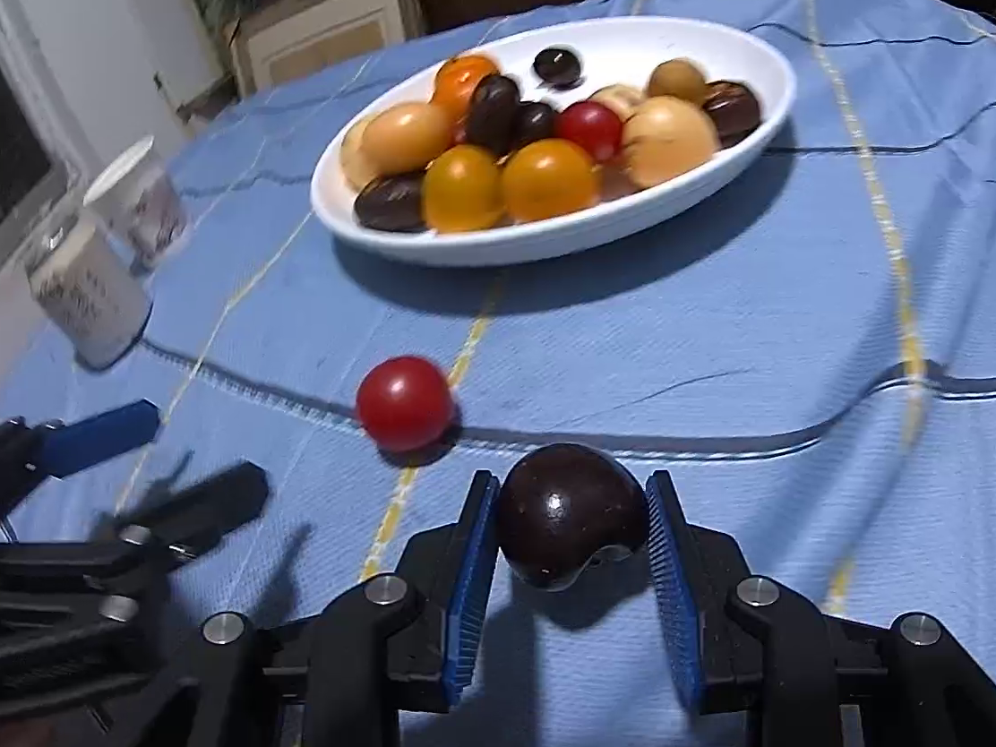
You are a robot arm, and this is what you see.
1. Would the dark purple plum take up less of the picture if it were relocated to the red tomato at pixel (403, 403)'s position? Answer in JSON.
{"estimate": "yes"}
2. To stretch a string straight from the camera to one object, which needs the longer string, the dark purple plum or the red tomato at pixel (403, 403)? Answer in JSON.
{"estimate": "the red tomato"}
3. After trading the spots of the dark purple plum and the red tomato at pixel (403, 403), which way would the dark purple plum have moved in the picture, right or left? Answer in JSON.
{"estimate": "left"}
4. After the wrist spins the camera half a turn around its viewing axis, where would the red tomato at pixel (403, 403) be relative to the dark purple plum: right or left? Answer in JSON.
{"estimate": "right"}
